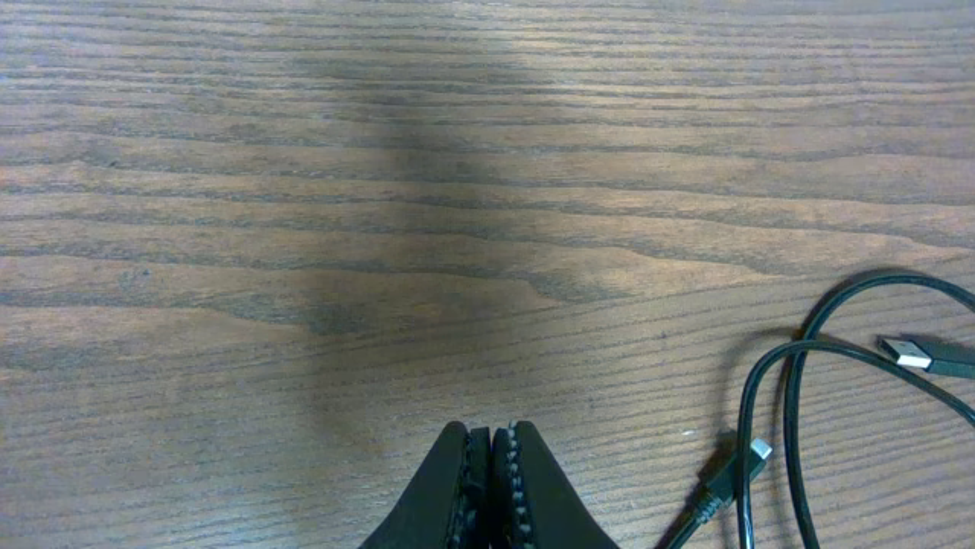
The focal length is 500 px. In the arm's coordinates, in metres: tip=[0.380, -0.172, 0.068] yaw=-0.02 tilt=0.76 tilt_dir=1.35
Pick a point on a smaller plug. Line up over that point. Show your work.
Smaller plug: pixel (757, 450)
Going straight down, the gripper lands at: (446, 437)
Gap right in the picture ≈ 0.113 m
Gap up in the picture ≈ -0.005 m
Picture right, in the arm's axes = (cos(yaw), sin(yaw)) = (cos(-0.02), sin(-0.02)) = (1.000, -0.020)
Picture up, in the arm's axes = (-sin(yaw), cos(yaw)) = (0.020, 1.000)
Move = gap right * picture right + gap up * picture up = 0.113 * (1.000, -0.020) + (-0.005) * (0.020, 1.000) = (0.113, -0.007) m
Goal = tip + move = (0.380, -0.172) + (0.113, -0.007) = (0.493, -0.179) m
Length of the move = sqrt(0.113^2 + (-0.007)^2) = 0.113 m
Lined up before the move (within 0.02 m)? 0.113 >= 0.02, so no
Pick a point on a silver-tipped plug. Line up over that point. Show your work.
Silver-tipped plug: pixel (908, 351)
Going straight down, the gripper lands at: (446, 437)
Gap right in the picture ≈ 0.186 m
Gap up in the picture ≈ 0.033 m
Picture right, in the arm's axes = (cos(yaw), sin(yaw)) = (cos(-0.02), sin(-0.02)) = (1.000, -0.020)
Picture up, in the arm's axes = (-sin(yaw), cos(yaw)) = (0.020, 1.000)
Move = gap right * picture right + gap up * picture up = 0.186 * (1.000, -0.020) + 0.033 * (0.020, 1.000) = (0.187, 0.029) m
Goal = tip + move = (0.380, -0.172) + (0.187, 0.029) = (0.567, -0.143) m
Length of the move = sqrt(0.187^2 + 0.029^2) = 0.189 m
Lined up before the move (within 0.02 m)? 0.189 >= 0.02, so no
